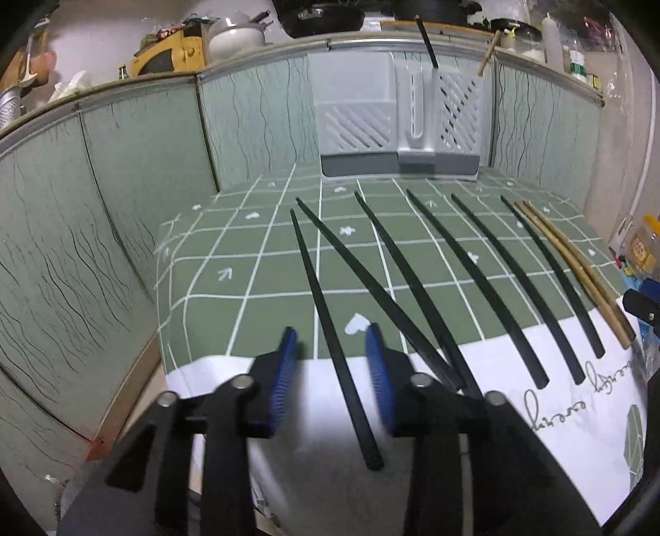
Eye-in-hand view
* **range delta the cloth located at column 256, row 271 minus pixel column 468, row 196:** -87mm
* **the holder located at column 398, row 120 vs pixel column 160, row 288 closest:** pixel column 160, row 288
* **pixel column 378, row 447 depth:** 86mm
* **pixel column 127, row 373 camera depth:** 484mm
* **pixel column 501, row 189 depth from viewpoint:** 304mm
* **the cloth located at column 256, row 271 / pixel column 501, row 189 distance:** 359mm
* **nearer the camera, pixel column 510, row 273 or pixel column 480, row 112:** pixel column 510, row 273
